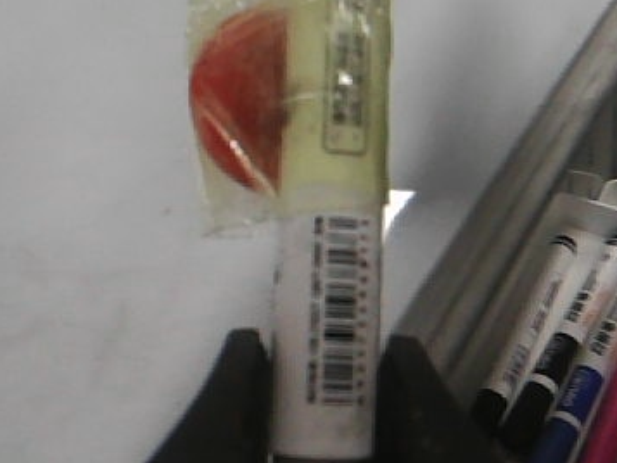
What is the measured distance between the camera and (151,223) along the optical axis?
0.731ft

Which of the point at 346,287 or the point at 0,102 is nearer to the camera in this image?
the point at 346,287

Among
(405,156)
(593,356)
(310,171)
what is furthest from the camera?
(593,356)

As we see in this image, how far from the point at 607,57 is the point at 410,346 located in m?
0.258

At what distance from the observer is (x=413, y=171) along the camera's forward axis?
27.0 cm

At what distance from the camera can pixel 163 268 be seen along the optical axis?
21.9 centimetres

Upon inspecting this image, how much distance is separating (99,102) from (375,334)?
0.489 feet

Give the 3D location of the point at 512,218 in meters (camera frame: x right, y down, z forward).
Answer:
(0.066, -0.004, 0.274)

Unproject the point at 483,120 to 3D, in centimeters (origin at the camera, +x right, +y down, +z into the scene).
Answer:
(6.1, -3.9, 29.3)

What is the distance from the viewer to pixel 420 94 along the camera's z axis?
28.5 centimetres

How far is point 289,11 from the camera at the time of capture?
10.2 cm

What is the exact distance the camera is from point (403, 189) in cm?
26.5

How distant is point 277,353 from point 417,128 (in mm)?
185

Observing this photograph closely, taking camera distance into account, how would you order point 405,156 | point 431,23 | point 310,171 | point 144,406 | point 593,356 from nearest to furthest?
1. point 310,171
2. point 144,406
3. point 405,156
4. point 431,23
5. point 593,356

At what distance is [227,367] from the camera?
0.103 meters

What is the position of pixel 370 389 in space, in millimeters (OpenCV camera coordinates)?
(7, 19, 103)

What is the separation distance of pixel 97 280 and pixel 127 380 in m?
0.025

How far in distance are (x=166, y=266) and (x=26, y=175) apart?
0.136 ft

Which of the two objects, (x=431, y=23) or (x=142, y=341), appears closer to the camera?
(x=142, y=341)

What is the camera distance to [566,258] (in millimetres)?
482

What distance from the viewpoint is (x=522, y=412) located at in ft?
1.393

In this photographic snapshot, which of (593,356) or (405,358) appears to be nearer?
(405,358)

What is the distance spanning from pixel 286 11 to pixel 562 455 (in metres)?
0.352
